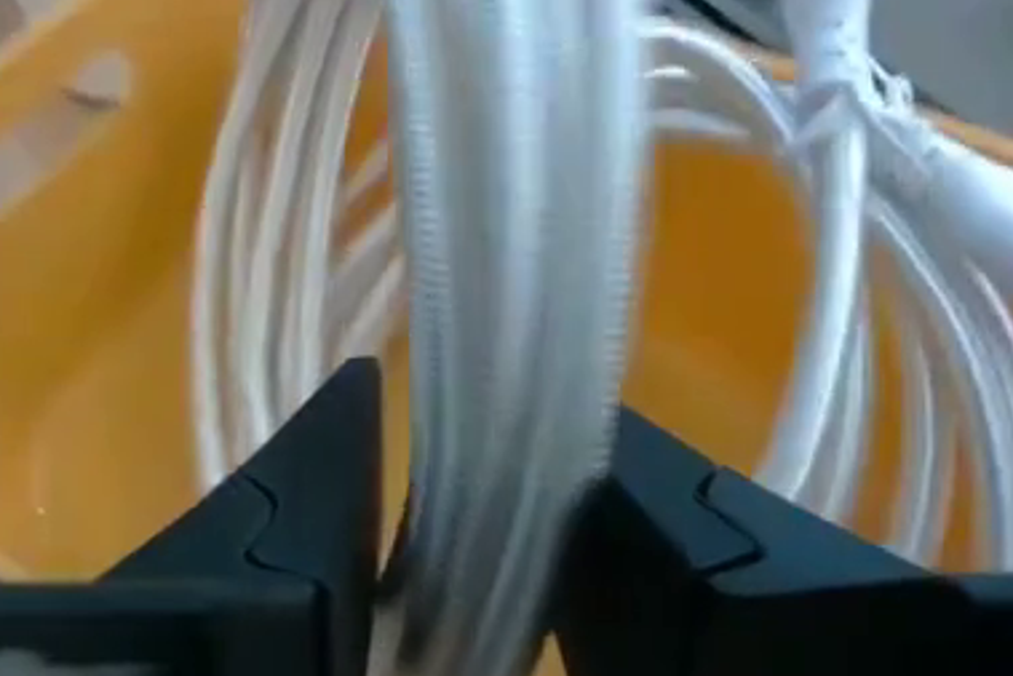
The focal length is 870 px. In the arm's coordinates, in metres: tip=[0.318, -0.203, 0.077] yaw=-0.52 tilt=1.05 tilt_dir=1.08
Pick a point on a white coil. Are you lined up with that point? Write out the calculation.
White coil: at (511, 383)
Going straight down, the gripper lands at: (467, 407)
Error right in the image ≈ 0.001 m
Error up in the image ≈ -0.016 m (as if seen from straight overhead; perspective puts the point's pixel above the landing spot)
Image right, in the arm's axes = (cos(yaw), sin(yaw)) = (cos(-0.52), sin(-0.52)) = (0.868, -0.497)
Image up, in the arm's axes = (-sin(yaw), cos(yaw)) = (0.497, 0.868)
Move = error right × image right + error up × image up = 0.001 × (0.868, -0.497) + (-0.016) × (0.497, 0.868) = (-0.007, -0.014) m
Target = tip + move = (0.318, -0.203) + (-0.007, -0.014) = (0.311, -0.217) m
Length of the move = √((-0.007)² + (-0.014)²) = 0.016 m
Lined up (within 0.02 m)? 0.016 < 0.02, so yes
